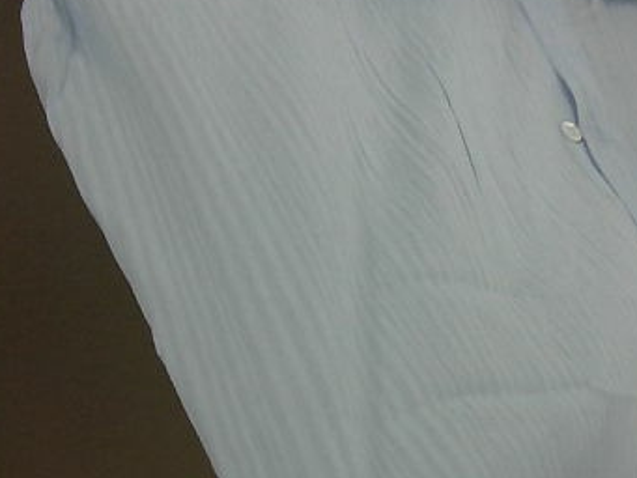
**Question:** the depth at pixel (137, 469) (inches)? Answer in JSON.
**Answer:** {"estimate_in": 13.3}

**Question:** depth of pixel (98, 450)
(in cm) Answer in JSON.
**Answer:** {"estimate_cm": 33.8}

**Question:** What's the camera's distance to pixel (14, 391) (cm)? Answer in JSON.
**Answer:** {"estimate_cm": 33.7}

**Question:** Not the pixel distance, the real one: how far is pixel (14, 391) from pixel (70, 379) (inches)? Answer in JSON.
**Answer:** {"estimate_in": 0.8}

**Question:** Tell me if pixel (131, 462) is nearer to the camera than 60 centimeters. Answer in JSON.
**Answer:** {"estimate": true}

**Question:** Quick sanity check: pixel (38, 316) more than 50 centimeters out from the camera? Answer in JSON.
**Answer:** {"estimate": false}

